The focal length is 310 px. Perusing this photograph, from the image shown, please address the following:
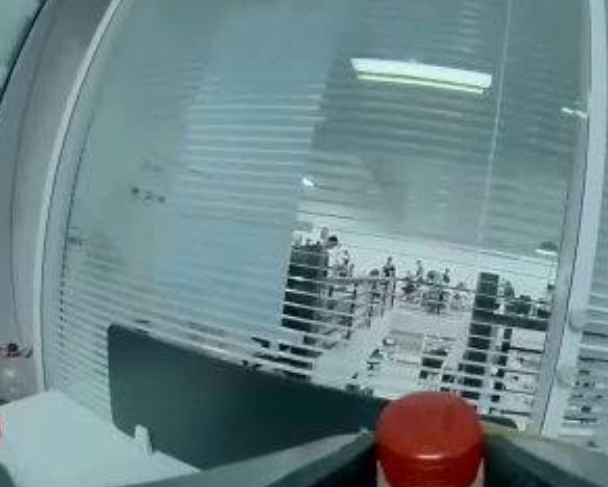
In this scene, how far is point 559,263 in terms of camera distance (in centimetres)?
38.8

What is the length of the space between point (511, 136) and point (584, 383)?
1.461 feet

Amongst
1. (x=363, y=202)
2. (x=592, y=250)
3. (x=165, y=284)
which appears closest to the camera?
(x=592, y=250)

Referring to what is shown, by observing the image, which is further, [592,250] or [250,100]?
[250,100]

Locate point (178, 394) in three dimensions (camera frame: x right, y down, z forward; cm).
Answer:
(-25.6, 27.5, 58.8)

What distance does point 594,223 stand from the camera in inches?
13.54

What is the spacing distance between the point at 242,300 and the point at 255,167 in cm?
25.7

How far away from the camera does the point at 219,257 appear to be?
66.2cm

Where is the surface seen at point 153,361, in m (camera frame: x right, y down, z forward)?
(-0.308, 0.218, 0.617)

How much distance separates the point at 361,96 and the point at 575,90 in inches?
15.67

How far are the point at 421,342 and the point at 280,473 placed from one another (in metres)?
0.469

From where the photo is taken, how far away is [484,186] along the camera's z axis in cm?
45.7

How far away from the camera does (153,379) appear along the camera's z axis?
61.5 centimetres

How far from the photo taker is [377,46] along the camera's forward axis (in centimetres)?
55.7

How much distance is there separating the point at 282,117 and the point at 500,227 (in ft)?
1.505

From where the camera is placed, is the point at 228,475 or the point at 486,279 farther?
the point at 486,279

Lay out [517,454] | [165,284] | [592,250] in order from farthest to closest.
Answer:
[165,284] > [592,250] > [517,454]

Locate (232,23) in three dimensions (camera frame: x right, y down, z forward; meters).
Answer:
(-0.197, -0.502, 0.703)

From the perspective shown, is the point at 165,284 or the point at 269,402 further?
the point at 165,284

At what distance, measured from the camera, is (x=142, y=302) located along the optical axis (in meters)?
0.734

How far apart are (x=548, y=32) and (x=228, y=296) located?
0.816 metres

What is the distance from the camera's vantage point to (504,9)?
18.24 inches

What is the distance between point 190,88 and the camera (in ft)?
2.385
